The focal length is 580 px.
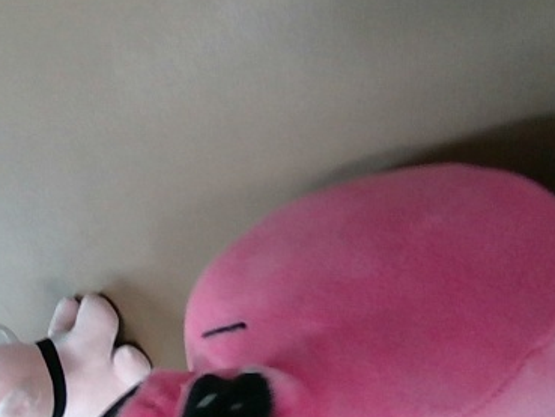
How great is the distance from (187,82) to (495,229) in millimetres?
210

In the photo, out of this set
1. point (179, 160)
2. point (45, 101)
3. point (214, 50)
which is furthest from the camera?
point (45, 101)

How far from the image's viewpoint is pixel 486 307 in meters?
0.19

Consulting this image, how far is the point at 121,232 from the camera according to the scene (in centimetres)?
45.8

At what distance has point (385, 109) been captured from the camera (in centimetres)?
28.7

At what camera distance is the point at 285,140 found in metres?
0.33

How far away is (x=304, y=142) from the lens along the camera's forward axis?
321mm

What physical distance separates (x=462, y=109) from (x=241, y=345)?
15.1 centimetres

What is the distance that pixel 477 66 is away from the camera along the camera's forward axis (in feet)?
0.84

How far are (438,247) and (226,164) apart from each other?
188 millimetres

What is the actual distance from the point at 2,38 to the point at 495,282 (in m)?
0.40

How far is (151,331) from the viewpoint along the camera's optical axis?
50.0cm

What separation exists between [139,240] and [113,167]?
2.37 inches

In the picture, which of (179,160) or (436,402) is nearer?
(436,402)

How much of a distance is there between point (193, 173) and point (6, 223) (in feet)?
0.96

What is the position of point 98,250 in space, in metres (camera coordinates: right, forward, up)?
(-0.154, 0.490, -0.036)

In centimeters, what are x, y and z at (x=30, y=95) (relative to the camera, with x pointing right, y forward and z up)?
(-19.3, 44.7, 8.9)

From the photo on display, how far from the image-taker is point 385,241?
0.663 feet

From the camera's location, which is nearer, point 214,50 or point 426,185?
point 426,185

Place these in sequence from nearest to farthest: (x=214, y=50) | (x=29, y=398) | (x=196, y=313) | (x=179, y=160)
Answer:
(x=196, y=313) < (x=214, y=50) < (x=179, y=160) < (x=29, y=398)

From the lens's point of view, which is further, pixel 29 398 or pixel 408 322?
pixel 29 398

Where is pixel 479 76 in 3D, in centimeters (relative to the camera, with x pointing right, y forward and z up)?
(8.4, 25.8, 5.5)

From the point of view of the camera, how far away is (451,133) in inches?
10.80
